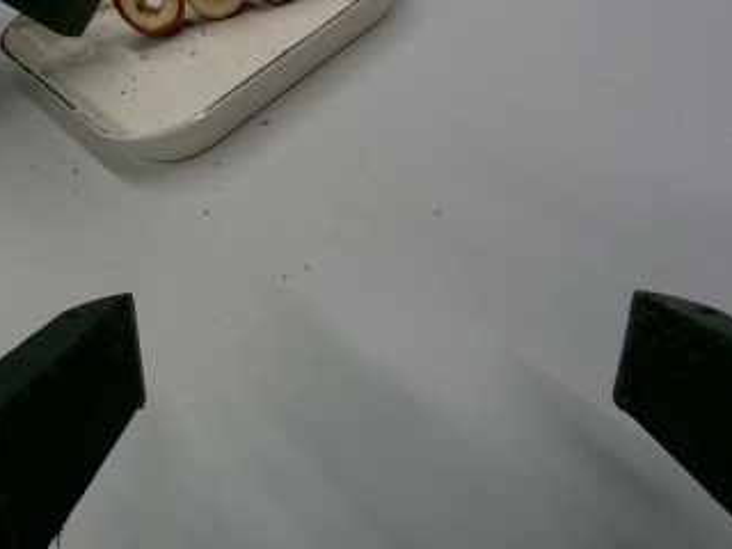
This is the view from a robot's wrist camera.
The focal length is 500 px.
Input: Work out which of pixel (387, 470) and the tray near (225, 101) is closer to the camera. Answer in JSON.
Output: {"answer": "pixel (387, 470)"}
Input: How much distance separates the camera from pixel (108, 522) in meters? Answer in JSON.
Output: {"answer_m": 0.114}
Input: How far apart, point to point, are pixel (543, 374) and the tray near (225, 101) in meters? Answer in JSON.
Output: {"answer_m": 0.133}
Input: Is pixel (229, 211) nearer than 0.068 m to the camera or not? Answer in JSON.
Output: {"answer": false}
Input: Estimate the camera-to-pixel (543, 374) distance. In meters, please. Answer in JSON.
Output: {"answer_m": 0.123}
